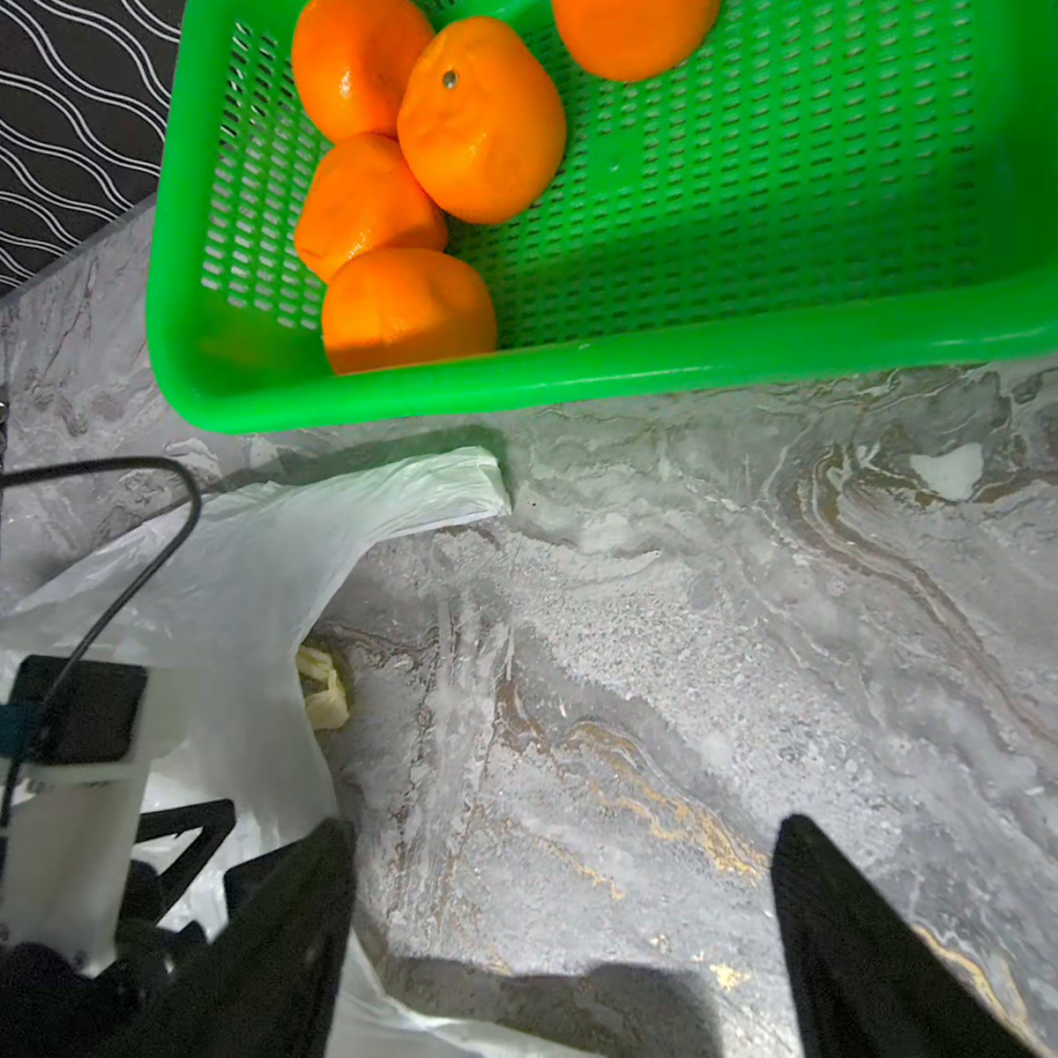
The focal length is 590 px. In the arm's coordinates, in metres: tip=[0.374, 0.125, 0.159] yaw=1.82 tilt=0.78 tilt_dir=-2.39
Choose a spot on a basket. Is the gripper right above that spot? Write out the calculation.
Basket: at (902, 182)
Going straight down, the gripper lands at: (736, 735)
Gap right in the picture ≈ 0.074 m
Gap up in the picture ≈ 0.196 m
Picture right, in the arm's axes = (cos(yaw), sin(yaw)) = (cos(1.82), sin(1.82)) = (-0.247, 0.969)
Picture up, in the arm's axes = (-sin(yaw), cos(yaw)) = (-0.969, -0.247)
Move = gap right × picture right + gap up × picture up = 0.074 × (-0.247, 0.969) + 0.196 × (-0.969, -0.247) = (-0.208, 0.023) m
Target = tip + move = (0.374, 0.125) + (-0.208, 0.023) = (0.166, 0.148) m
Distance to move = √((-0.208)² + 0.023²) = 0.209 m
Lined up (within 0.02 m)? 0.209 ≥ 0.02, so no
